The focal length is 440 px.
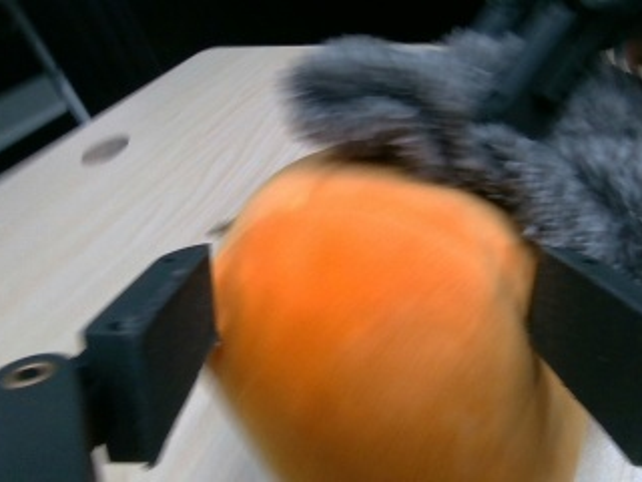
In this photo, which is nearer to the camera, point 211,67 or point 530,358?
point 530,358

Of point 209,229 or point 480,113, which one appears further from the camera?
point 209,229

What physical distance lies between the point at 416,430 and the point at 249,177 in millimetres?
276

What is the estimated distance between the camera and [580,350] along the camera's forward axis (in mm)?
75

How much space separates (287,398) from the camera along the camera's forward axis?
0.104 m

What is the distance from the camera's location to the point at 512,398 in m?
0.093

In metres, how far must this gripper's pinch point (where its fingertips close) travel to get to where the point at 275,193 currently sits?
0.033

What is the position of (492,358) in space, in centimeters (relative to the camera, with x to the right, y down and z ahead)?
(3.8, 2.6, 9.5)

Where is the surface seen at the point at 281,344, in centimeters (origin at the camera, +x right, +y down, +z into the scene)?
(-0.9, 2.5, 10.5)

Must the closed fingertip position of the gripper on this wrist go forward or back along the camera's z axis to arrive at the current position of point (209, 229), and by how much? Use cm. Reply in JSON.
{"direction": "forward", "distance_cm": 19.4}

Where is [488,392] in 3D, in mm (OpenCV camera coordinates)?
(37, 34, 95)

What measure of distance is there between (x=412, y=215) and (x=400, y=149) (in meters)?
0.020

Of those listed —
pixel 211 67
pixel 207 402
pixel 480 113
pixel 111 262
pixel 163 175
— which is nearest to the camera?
pixel 480 113

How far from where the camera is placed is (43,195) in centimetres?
40.3

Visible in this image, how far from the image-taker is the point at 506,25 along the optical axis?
13.9 cm

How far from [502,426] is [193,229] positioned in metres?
0.257

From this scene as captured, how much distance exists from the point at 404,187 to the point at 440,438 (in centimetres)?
6.0

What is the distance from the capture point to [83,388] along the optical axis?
0.205 ft

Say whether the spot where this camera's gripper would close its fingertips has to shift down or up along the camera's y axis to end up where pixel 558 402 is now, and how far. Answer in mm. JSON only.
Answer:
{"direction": "down", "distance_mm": 27}

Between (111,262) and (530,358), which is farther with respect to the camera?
(111,262)

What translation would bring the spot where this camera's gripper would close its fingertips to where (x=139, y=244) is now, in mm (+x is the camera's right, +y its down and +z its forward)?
(-143, -5, 202)

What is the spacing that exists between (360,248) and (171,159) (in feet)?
1.098

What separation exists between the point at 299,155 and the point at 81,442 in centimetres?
31.7

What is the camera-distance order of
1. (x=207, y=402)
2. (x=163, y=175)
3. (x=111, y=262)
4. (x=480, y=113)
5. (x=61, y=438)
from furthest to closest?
(x=163, y=175), (x=111, y=262), (x=207, y=402), (x=480, y=113), (x=61, y=438)

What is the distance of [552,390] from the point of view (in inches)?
3.59

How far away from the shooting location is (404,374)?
0.314 ft

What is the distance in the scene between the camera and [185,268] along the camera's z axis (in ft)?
0.272
